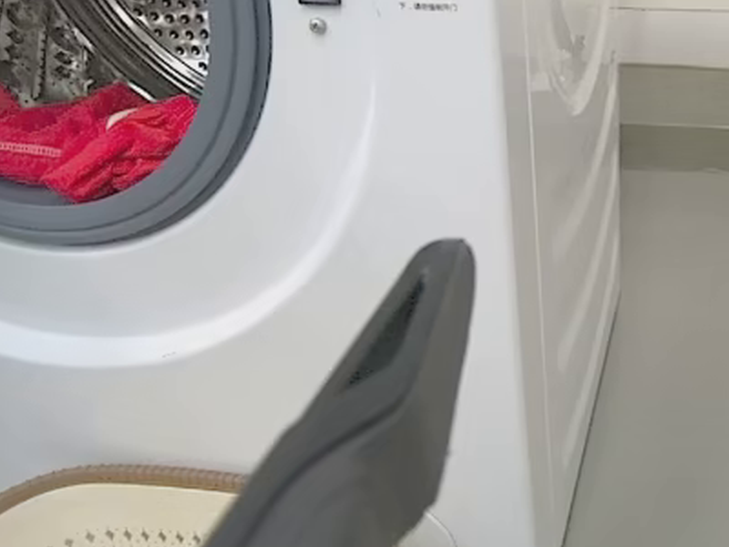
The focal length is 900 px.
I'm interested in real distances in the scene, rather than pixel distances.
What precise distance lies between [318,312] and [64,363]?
7.59 inches

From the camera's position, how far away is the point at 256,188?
0.562m

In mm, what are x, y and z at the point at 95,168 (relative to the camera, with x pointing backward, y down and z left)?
(-637, -69, 167)

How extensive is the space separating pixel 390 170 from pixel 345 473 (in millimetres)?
423

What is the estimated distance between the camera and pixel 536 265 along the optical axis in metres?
0.555

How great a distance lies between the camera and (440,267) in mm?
104

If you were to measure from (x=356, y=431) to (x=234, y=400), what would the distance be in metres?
0.559

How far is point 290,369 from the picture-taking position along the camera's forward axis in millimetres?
602

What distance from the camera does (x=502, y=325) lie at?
0.527m

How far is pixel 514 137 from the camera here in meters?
0.479

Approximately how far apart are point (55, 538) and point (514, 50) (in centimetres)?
47.9

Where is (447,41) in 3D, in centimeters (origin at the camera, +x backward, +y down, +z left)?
(-44.7, -11.6, -3.9)

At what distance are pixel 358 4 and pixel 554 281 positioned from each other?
243 millimetres

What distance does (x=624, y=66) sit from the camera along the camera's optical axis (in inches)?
58.24

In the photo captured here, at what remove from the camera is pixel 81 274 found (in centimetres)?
64.7

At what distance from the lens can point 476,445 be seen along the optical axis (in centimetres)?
58.5

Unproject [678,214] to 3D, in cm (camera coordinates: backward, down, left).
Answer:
(-117.6, -7.8, -42.2)

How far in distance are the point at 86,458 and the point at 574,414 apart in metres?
0.358
